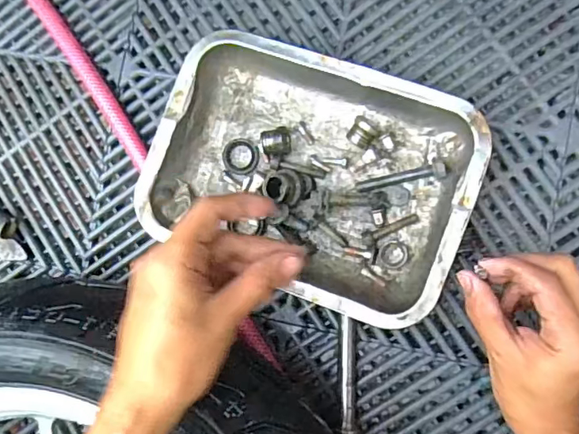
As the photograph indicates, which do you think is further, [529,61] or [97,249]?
[97,249]

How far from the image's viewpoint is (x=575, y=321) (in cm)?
31.3

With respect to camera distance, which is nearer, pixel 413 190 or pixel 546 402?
pixel 546 402

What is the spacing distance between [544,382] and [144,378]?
246 millimetres

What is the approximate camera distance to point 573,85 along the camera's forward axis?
425 mm

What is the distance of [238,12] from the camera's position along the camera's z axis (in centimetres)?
47.6

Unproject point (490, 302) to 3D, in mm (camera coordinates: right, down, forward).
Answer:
(134, 57, 341)

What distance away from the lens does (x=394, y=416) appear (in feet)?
1.423

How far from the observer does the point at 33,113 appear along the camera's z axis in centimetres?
49.6

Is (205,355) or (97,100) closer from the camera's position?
(205,355)

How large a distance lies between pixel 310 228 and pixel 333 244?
24 millimetres

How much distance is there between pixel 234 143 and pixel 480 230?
0.223 m

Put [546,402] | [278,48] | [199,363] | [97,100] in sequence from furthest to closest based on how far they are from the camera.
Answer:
[97,100], [278,48], [546,402], [199,363]

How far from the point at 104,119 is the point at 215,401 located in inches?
11.34

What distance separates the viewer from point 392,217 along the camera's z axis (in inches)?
17.14

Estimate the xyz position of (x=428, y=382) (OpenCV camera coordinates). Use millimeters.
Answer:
(116, 139, 429)

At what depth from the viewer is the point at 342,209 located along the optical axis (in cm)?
44.3

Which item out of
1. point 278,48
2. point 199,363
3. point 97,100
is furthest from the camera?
point 97,100

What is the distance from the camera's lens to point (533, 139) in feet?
1.395

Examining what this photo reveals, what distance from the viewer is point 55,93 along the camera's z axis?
1.627 ft

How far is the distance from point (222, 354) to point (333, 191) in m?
0.202

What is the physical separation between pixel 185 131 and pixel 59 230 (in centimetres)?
16.1

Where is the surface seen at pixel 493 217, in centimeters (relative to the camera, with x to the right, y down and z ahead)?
(17.0, 0.0, 42.7)
